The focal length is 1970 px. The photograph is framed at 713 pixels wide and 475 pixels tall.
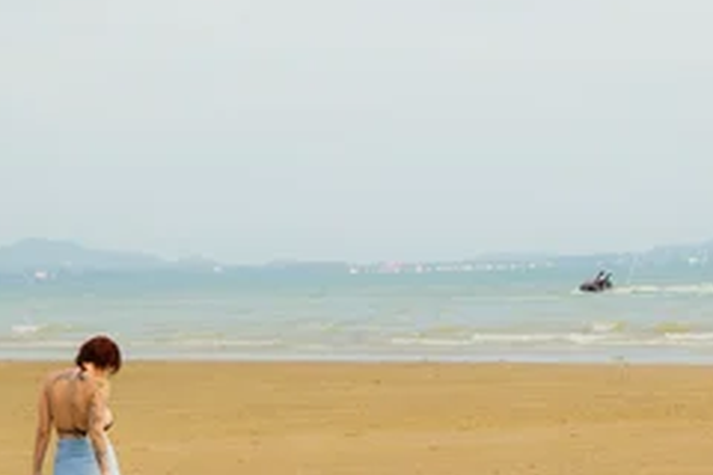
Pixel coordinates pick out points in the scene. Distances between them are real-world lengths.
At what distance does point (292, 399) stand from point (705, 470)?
10.3m

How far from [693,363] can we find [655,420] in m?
12.1

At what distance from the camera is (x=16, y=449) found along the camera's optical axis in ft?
69.4

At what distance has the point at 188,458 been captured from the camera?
20.0m

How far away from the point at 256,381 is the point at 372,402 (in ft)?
18.9

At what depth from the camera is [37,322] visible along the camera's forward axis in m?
76.7

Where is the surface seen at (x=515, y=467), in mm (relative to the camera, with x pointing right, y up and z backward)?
(1490, -2161, -18365)

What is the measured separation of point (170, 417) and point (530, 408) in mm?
4534

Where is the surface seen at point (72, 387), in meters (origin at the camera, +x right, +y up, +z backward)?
(-1.58, -0.84, -11.07)

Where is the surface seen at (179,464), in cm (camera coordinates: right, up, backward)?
(-174, -224, -1948)

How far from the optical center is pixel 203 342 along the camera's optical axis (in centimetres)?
5304

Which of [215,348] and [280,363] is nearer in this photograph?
[280,363]

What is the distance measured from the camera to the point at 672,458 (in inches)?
736

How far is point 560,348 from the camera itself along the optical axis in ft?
140

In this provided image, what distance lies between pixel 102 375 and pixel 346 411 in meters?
13.9

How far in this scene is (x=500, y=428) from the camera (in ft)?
72.0

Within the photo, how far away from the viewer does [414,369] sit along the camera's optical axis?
112 ft

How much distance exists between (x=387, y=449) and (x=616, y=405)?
17.8ft

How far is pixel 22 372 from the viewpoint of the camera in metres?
35.4
